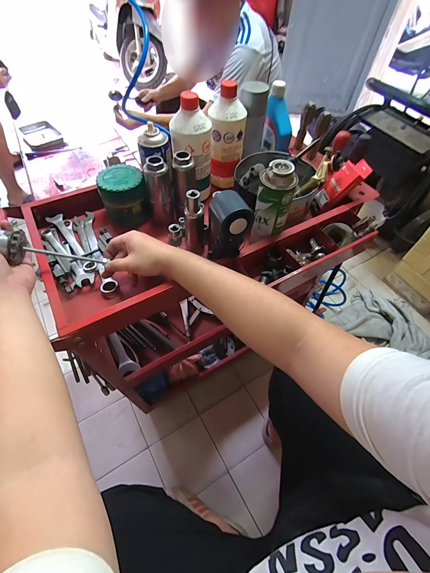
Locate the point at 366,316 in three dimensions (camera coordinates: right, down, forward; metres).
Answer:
(0.679, 0.132, 1.210)

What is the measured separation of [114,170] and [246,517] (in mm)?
1063

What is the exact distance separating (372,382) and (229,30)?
1.428 m

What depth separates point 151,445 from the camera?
3.112 ft

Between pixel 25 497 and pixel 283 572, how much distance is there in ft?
0.850

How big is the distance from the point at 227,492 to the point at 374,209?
1.464 m

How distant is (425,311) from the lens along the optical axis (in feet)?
4.251

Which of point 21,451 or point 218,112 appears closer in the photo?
point 21,451

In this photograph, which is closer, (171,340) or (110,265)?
(110,265)

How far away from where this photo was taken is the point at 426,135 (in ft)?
3.414

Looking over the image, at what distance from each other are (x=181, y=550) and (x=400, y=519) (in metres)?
0.363

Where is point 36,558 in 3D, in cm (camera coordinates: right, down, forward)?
(-12.6, 19.3, 19.1)

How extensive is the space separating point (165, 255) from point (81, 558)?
352mm

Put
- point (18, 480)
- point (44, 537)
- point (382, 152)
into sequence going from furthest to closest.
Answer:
point (382, 152) > point (18, 480) > point (44, 537)

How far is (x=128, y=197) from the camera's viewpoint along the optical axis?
570 mm

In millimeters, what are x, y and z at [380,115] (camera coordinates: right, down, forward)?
(707, -731, 1152)

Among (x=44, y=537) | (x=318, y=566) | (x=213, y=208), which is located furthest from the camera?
(x=213, y=208)

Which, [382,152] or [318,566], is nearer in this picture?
[318,566]

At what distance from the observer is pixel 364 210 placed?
4.869ft

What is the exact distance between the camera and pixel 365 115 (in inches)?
45.98

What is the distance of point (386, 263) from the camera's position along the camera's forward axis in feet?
4.924

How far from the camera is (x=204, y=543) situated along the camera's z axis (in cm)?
45.6

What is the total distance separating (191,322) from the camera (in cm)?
80.9
